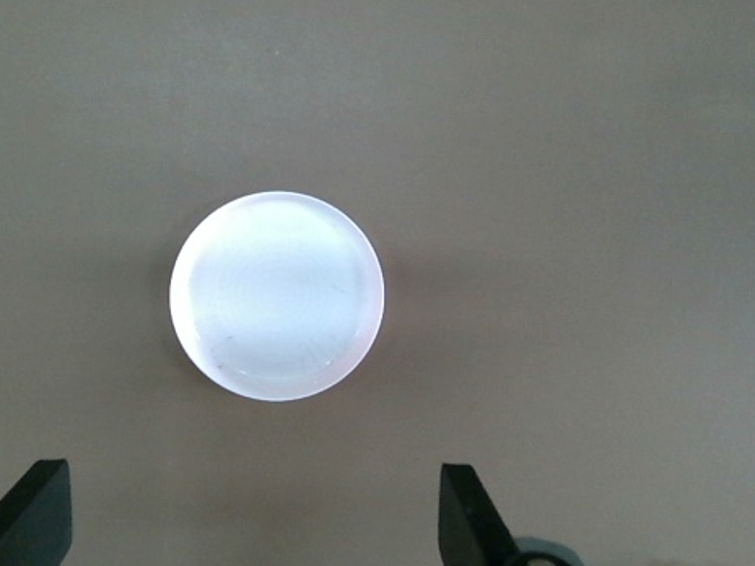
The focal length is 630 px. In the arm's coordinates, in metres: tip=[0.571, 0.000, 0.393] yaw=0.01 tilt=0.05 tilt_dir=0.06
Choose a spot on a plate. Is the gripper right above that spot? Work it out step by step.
Plate: pixel (275, 287)
Where the gripper would land: (265, 267)
Error right in the picture ≈ 0.010 m
Error up in the picture ≈ -0.018 m
Picture right, in the arm's axes = (cos(yaw), sin(yaw)) = (cos(0.01), sin(0.01)) = (1.000, 0.010)
Picture up, in the arm's axes = (-sin(yaw), cos(yaw)) = (-0.010, 1.000)
Move = error right · picture right + error up · picture up = 0.010 · (1.000, 0.010) + (-0.018) · (-0.010, 1.000) = (0.010, -0.018) m
Goal = tip + move = (0.571, 0.000) + (0.010, -0.018) = (0.581, -0.018) m
Length of the move = √(0.010² + (-0.018)²) = 0.021 m
Lined up (within 0.02 m)? 0.021 ≥ 0.02, so no
